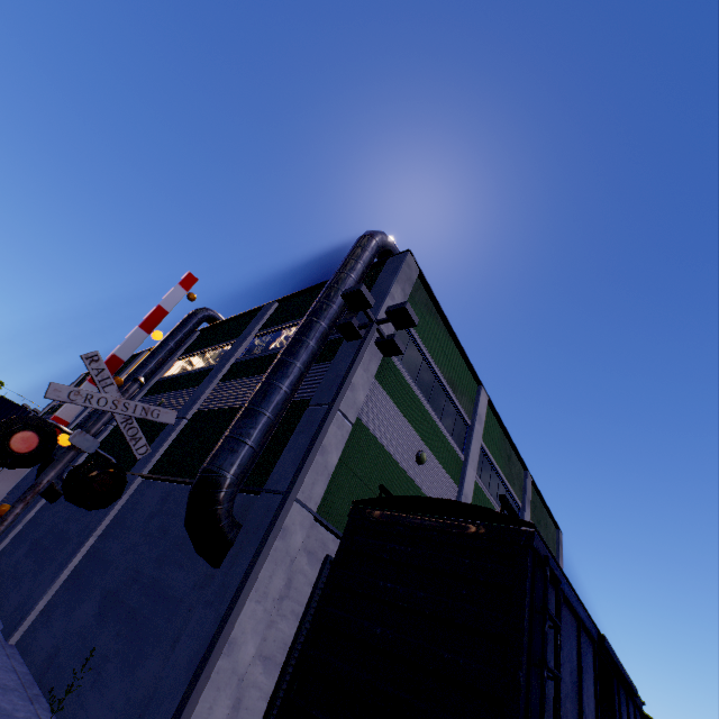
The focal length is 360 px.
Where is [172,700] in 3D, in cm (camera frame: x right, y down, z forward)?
(-303, 552, 582)

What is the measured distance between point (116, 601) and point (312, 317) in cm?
869

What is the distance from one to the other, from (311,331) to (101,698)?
8.87m

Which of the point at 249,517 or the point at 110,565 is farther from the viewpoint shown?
the point at 110,565

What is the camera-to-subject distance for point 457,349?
16.7m

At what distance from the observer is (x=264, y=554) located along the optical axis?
6238mm

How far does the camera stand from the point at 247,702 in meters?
6.65

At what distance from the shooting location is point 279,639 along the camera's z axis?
734cm

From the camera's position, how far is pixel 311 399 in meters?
10.0

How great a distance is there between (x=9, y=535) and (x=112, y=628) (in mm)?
12239

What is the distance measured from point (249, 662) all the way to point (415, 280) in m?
12.0

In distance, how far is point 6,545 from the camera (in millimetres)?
15375

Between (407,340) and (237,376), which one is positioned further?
(237,376)

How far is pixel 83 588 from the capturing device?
988cm

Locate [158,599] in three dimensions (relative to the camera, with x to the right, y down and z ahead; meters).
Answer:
(-4.45, 5.32, 7.97)

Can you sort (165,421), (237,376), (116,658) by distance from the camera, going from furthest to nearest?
(237,376) > (116,658) > (165,421)

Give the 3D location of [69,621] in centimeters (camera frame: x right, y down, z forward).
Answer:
(-740, 669, 916)

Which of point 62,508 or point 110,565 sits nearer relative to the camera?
point 110,565

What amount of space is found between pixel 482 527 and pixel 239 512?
234 inches

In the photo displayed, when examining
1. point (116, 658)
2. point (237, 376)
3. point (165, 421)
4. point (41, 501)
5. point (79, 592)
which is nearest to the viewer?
point (165, 421)

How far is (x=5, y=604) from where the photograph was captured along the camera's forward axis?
1165cm

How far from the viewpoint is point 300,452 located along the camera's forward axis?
339 inches

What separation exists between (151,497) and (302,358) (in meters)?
6.90
